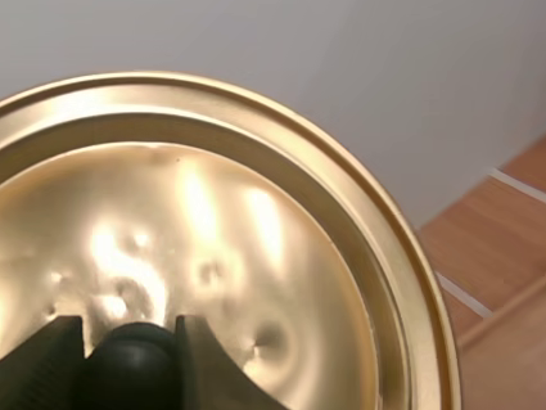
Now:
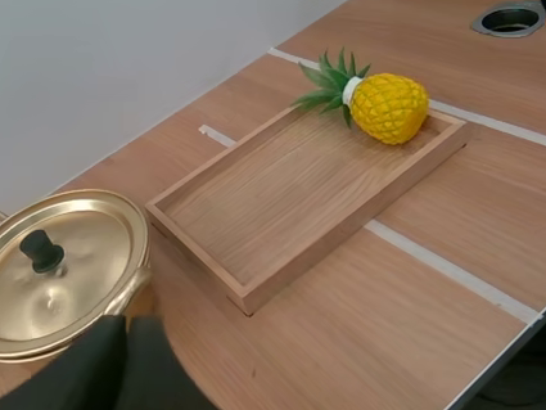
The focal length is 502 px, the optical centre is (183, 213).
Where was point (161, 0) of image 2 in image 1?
[399, 154]
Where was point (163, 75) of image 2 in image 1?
hidden
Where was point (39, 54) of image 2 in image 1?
hidden
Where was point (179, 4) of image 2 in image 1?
[415, 153]
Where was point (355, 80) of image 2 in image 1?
out of view
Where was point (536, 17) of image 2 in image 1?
out of view
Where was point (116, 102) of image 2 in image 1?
hidden
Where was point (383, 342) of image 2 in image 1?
out of view
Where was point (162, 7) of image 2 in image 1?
[400, 159]
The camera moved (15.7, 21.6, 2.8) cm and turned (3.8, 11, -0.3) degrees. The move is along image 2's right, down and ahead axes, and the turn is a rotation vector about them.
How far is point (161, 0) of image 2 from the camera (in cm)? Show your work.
In image 1: (399, 154)
Lens distortion: small
Without the rotation = (399, 154) rotated by (-3.8, -11, 0.3) degrees = (292, 191)
Parallax in y = 191 - 0 = 191 px
Pixels from centre = 191 - 213 = -22 px
Depth = (focal length * move down - pixels from centre * move ahead) / parallax = (502 * 21.6 - (-22) * 2.8) / 191 = (10843.2 - (-61.6)) / 191 = 10904.8 / 191 = 57.1 cm
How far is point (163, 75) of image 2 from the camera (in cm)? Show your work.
In image 1: hidden, so can't triangulate
Estimated depth: about 61.6 cm
